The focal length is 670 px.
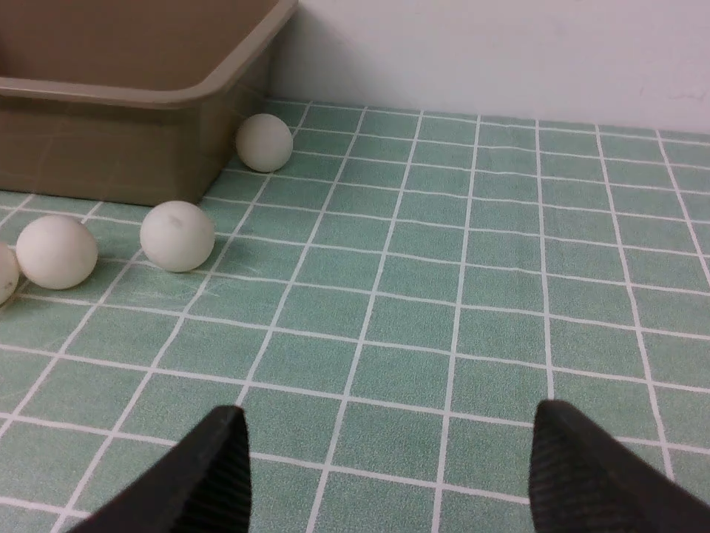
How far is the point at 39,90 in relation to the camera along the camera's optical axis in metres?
0.366

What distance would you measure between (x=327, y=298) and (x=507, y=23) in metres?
0.286

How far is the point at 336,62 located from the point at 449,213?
0.197 meters

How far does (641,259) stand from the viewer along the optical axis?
0.394 metres

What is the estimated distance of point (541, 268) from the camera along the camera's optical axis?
386mm

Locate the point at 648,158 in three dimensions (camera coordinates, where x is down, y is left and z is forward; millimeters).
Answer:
(-81, -218, 497)

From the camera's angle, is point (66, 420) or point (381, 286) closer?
point (66, 420)

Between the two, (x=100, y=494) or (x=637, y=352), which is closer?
(x=100, y=494)

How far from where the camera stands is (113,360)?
322 millimetres

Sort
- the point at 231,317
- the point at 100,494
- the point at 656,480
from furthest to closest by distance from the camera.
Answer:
the point at 231,317
the point at 100,494
the point at 656,480

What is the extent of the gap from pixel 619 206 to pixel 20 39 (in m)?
0.514

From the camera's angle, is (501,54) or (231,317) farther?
(501,54)

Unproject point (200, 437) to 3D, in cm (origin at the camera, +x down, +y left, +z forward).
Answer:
(2.6, 2.3, 10.1)

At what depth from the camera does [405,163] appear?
48.6cm

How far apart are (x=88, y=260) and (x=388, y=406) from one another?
18.2cm

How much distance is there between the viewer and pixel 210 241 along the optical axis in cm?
37.6

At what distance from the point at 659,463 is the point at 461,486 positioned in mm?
85

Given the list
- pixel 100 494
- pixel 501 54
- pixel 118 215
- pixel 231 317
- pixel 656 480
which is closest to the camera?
pixel 656 480

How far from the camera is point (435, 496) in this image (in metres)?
0.262

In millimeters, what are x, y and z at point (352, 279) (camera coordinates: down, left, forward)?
(7, 1, 375)

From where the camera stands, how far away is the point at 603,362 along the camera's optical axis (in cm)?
32.4

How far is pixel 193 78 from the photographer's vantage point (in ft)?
1.916

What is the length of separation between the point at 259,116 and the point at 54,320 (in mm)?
198
